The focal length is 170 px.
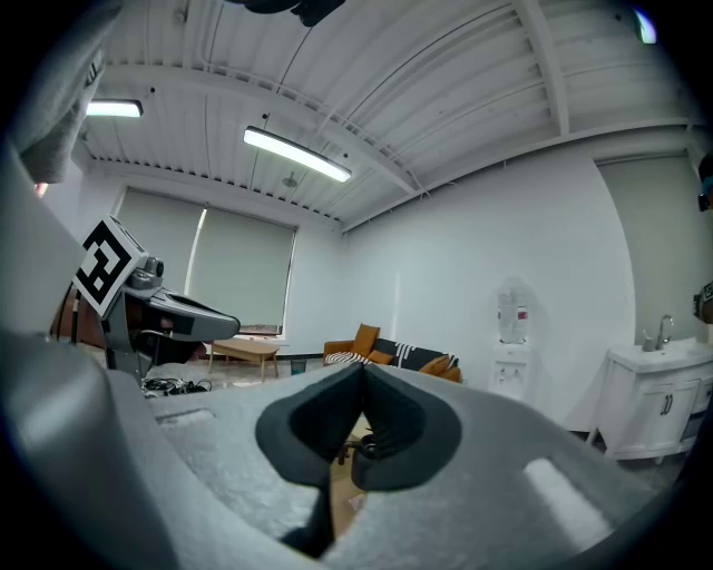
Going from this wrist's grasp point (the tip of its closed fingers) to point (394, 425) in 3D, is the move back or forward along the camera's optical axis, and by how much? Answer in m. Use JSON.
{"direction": "back", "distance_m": 0.037}

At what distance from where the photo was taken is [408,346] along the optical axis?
80.56 inches

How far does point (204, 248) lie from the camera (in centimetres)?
230.3

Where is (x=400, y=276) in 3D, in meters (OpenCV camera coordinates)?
(0.591, -0.060, 2.404)

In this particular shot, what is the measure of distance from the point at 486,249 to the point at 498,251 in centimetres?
13.1

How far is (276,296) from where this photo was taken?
118.61 inches

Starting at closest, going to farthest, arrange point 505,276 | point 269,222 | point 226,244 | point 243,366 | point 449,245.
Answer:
point 505,276 < point 449,245 < point 243,366 < point 226,244 < point 269,222

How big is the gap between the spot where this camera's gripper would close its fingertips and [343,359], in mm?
2351

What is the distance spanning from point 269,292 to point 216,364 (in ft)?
5.014

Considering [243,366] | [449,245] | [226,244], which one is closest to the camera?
[449,245]

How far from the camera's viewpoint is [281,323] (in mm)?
3025

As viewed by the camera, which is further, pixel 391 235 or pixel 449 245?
pixel 391 235

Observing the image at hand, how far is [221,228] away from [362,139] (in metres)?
2.763

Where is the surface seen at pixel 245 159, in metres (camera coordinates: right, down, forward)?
(-1.632, -1.736, 1.838)

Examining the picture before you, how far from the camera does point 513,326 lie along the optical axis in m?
1.065

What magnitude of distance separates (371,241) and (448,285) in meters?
1.674

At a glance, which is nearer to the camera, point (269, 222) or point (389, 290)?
point (389, 290)

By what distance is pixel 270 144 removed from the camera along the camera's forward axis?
126.5 centimetres

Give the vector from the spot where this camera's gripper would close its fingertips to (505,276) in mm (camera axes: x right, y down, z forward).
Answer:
(1412, -93, 1230)

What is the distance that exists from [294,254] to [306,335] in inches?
63.92

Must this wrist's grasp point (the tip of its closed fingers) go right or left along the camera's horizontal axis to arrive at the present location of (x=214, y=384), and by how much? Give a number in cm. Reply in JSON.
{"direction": "left", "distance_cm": 174.3}

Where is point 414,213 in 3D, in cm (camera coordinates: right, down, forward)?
(82.2, -100.7, 234.9)

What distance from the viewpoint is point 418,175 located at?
207.3 centimetres

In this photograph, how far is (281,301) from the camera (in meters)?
3.053

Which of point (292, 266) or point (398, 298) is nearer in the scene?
point (398, 298)

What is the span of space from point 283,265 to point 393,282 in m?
2.118

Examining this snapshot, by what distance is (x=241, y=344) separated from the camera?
6.339ft
